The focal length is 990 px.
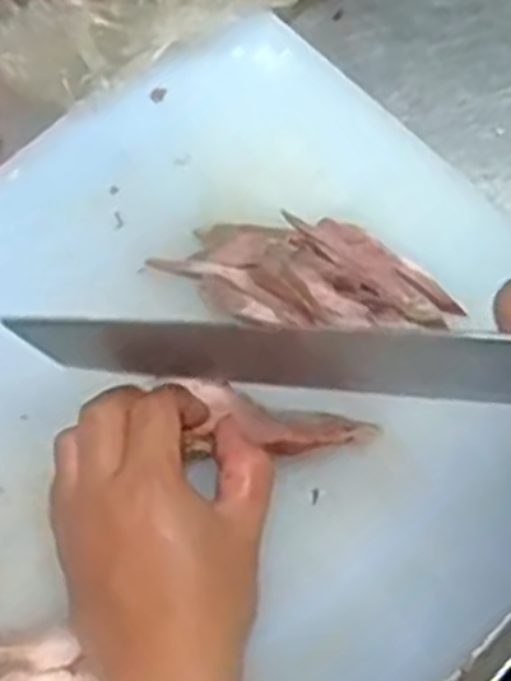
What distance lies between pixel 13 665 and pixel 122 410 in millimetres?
119

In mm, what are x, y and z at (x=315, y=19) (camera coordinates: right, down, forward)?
(36, -196, 591)

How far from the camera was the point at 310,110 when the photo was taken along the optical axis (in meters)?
0.534

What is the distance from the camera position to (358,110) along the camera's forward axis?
0.529m

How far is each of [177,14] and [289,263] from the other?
0.154m

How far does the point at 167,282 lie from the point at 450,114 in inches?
7.77

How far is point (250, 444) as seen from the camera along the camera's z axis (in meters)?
0.451

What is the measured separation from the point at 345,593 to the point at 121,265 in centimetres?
19.7

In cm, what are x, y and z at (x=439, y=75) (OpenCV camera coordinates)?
(10.9, -15.7, 57.5)

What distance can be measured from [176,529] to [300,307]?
128 millimetres

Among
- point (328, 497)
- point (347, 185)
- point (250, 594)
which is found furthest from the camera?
point (347, 185)

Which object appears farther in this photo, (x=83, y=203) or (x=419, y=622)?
(x=83, y=203)

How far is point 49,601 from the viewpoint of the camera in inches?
18.97

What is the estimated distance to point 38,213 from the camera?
537mm

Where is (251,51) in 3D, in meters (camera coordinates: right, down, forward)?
(-0.002, -0.163, 0.550)

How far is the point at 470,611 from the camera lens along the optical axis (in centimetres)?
46.6

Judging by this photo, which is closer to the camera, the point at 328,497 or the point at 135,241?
the point at 328,497

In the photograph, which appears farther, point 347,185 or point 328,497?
point 347,185

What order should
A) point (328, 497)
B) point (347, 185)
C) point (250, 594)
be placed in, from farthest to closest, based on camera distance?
1. point (347, 185)
2. point (328, 497)
3. point (250, 594)

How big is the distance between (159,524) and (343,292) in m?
0.149

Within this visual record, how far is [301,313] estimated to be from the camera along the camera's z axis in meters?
0.484

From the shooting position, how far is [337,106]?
531 mm

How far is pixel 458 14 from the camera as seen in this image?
586mm
